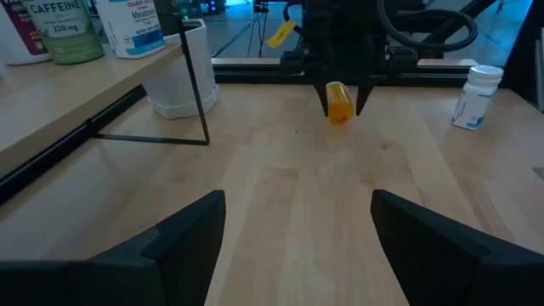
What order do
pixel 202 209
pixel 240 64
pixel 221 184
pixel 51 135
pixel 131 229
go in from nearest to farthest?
pixel 202 209
pixel 51 135
pixel 131 229
pixel 221 184
pixel 240 64

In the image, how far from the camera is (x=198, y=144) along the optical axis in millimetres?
411

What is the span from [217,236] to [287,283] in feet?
0.521

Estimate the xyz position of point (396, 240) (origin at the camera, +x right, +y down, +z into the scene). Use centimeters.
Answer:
(3.9, 2.7, 8.8)

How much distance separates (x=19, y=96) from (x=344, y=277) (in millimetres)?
301

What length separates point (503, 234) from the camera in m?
0.256

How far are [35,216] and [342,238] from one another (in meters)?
0.340

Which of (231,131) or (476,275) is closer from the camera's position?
(476,275)

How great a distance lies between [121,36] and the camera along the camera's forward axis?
27.2cm

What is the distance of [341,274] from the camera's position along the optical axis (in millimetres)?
234

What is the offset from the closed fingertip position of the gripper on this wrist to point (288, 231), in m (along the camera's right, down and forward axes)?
(0.004, 0.057, 0.165)

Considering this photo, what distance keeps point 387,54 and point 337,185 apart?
0.187 meters

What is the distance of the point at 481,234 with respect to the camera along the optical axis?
68 mm

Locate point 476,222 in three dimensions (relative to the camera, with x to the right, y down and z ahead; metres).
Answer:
(0.200, 0.066, 0.269)

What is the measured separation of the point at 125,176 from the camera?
36.0 cm

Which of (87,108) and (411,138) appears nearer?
(87,108)

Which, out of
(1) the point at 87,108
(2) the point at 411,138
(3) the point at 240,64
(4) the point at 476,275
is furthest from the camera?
(3) the point at 240,64

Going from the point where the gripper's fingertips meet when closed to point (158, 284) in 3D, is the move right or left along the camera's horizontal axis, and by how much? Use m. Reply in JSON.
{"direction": "left", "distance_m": 0.035}

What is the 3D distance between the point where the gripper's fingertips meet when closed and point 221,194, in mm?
31

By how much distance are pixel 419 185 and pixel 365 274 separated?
140 millimetres

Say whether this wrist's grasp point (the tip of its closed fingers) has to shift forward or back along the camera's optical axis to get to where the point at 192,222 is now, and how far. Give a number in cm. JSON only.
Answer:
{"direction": "back", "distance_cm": 3.2}

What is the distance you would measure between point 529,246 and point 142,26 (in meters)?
0.423

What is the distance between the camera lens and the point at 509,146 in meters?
0.368

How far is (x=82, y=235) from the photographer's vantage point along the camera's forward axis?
0.928ft

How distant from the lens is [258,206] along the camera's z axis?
0.997 ft

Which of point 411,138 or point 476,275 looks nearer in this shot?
point 476,275

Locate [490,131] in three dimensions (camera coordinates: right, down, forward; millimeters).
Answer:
(316, -36, 399)
